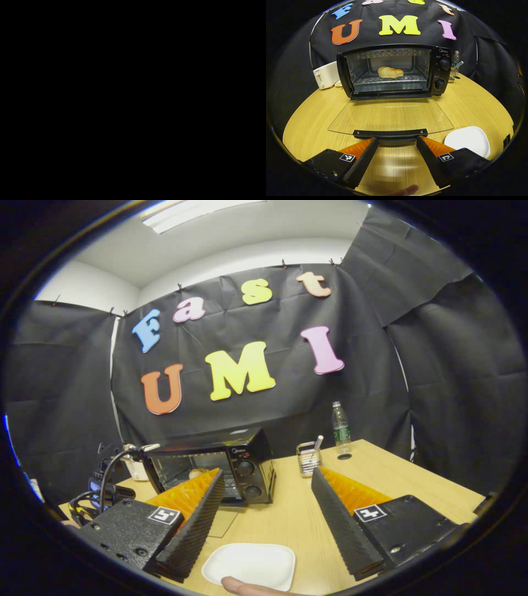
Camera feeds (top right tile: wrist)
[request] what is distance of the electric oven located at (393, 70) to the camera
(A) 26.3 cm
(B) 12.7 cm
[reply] A
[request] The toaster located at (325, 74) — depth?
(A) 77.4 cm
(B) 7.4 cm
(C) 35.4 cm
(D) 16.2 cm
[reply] C
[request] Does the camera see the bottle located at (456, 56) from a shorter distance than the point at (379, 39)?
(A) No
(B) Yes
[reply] B
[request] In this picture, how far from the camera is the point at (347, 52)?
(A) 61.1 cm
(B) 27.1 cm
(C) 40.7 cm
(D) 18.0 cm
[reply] D
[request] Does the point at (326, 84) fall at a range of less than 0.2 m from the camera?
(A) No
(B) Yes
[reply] A
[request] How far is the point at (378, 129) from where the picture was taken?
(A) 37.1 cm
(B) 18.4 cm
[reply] B
